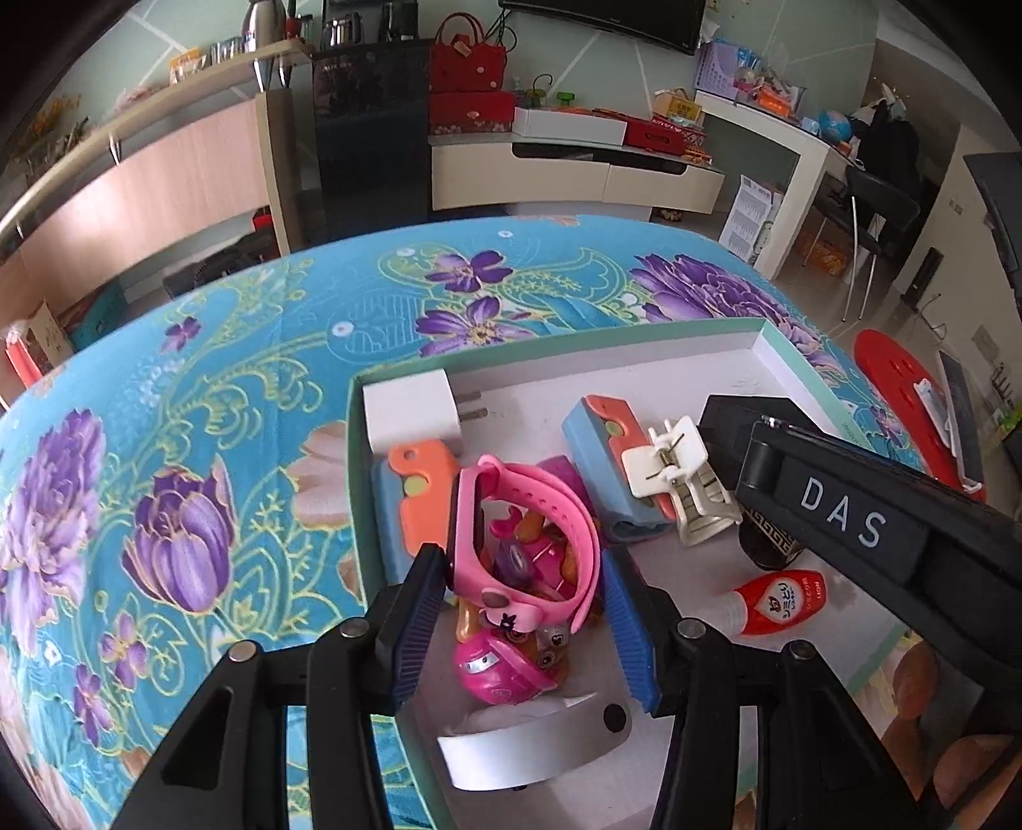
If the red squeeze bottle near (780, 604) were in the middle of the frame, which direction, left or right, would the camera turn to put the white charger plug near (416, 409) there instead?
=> Left.
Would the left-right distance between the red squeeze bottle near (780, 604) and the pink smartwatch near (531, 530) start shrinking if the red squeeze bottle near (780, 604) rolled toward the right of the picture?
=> No.
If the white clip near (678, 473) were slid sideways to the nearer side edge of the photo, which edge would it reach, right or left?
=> Right.
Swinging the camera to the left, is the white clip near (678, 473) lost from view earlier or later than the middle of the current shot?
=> Earlier.
